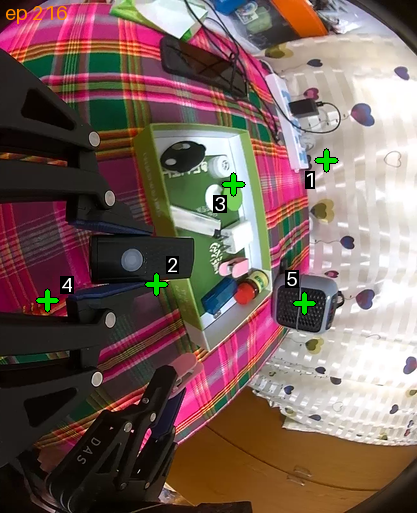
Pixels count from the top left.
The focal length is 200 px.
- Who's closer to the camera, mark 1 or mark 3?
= mark 3
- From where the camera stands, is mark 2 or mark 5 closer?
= mark 2
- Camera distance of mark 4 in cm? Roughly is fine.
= 12
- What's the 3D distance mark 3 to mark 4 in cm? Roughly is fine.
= 22
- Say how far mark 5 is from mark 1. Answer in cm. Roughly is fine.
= 37
